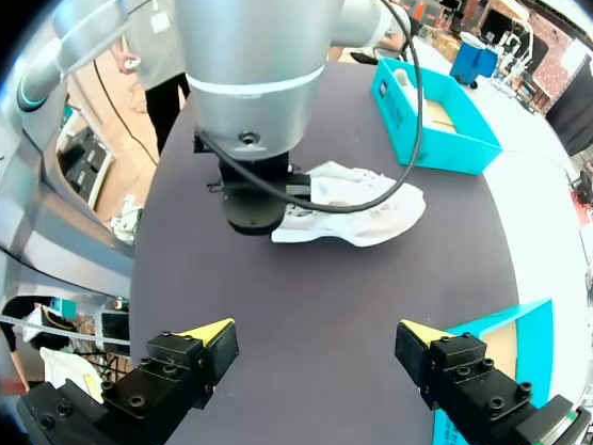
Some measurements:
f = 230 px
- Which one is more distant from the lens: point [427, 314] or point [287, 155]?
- Point [427, 314].
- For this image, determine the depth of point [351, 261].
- 41.7 cm from the camera.
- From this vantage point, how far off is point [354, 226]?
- Roughly 36.7 cm from the viewpoint.
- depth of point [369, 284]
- That's 39.7 cm.
